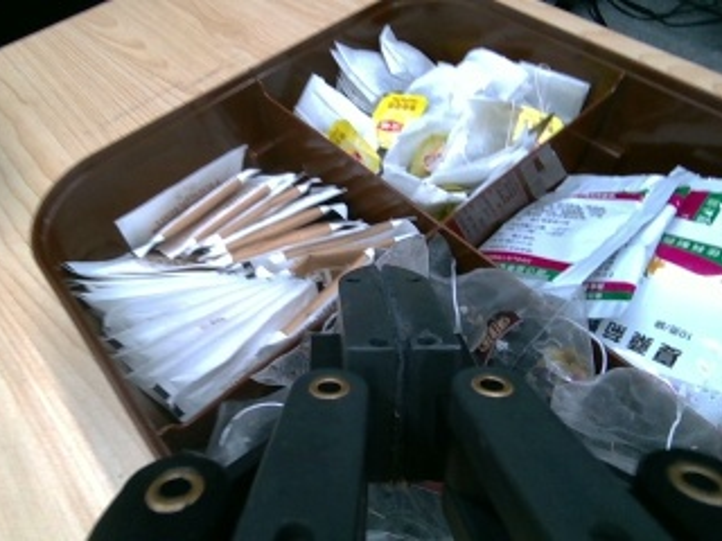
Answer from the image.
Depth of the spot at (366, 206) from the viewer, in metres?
I'd estimate 0.216 m.
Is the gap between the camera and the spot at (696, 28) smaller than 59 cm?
No
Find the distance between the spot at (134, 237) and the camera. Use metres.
0.216 m.
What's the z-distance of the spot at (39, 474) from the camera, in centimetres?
Looks like 19.4 cm.
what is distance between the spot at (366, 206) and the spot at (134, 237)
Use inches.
roughly 4.2 in
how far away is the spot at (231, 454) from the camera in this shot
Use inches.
Roughly 5.4 in.
